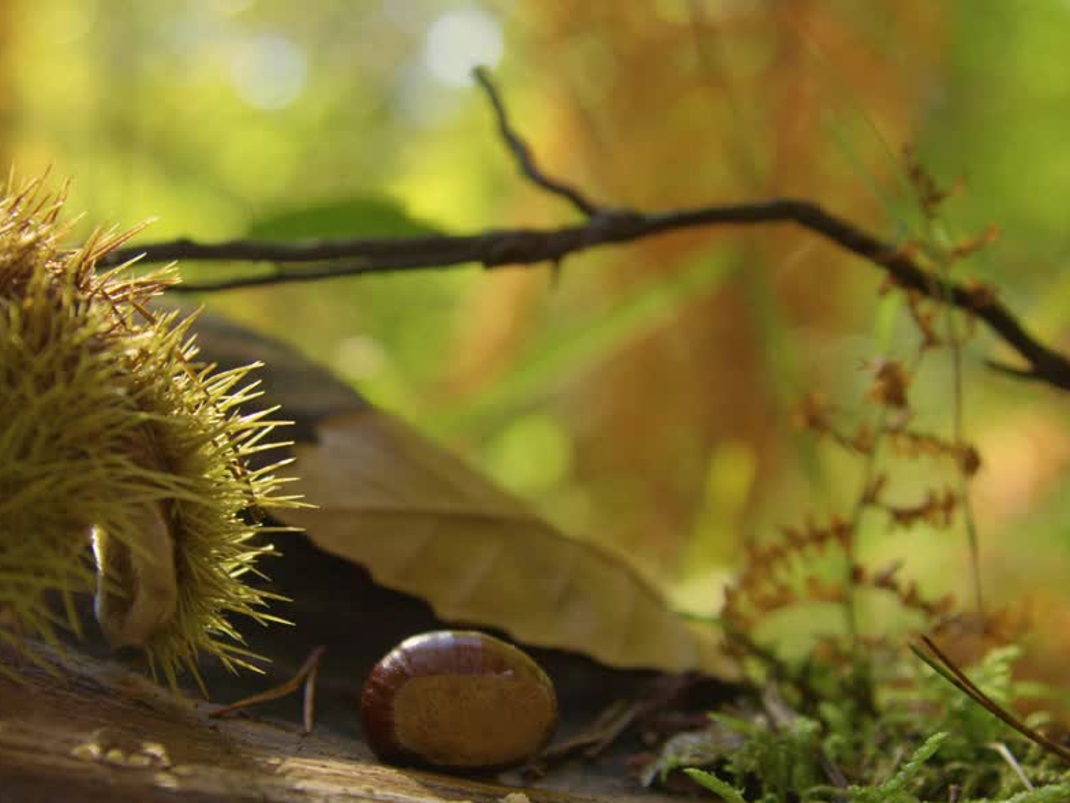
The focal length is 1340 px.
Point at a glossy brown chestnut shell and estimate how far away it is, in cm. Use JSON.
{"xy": [457, 703], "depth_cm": 17.1}
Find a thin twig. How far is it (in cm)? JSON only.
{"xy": [1048, 744], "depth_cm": 16.4}
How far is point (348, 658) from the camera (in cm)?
20.5
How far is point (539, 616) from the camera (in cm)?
21.5
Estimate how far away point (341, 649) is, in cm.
20.6
